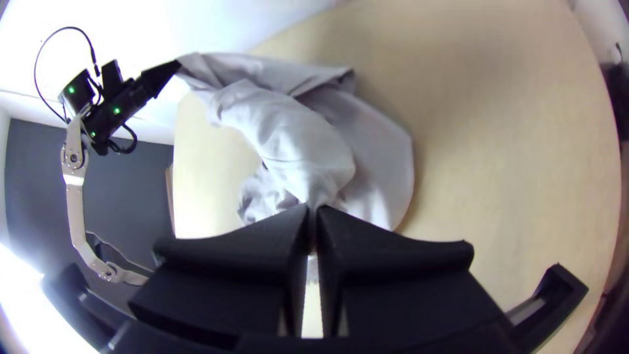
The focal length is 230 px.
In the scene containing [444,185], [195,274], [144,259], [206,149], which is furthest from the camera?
[144,259]

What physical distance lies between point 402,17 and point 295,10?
9.78 inches

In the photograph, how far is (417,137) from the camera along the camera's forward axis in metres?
0.281

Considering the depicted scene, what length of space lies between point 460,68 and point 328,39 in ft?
0.813

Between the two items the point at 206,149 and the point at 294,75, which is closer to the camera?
the point at 294,75

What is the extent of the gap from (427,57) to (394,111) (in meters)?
0.099

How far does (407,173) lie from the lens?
266 mm

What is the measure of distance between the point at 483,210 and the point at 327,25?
0.414 m

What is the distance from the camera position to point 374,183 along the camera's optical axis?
25.6 centimetres

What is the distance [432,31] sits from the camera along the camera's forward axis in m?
0.278

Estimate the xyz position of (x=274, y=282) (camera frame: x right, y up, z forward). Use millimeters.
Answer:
(-7, -25, 37)

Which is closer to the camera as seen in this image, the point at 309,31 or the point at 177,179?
the point at 309,31

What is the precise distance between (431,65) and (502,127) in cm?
13.6

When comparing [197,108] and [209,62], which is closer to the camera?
[209,62]

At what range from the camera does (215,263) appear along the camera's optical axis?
0.036 meters

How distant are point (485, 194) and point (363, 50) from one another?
0.290 metres

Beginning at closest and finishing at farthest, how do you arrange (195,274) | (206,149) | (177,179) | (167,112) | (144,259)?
(195,274), (206,149), (177,179), (167,112), (144,259)

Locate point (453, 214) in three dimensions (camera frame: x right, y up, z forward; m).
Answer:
(0.179, -0.084, 0.241)

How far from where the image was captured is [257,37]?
52.2 centimetres

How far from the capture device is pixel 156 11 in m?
0.345

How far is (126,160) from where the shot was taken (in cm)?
126.7

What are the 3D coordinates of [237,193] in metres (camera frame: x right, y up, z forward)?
(-0.173, -0.101, 0.489)

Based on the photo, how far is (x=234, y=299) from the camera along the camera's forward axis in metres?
0.033
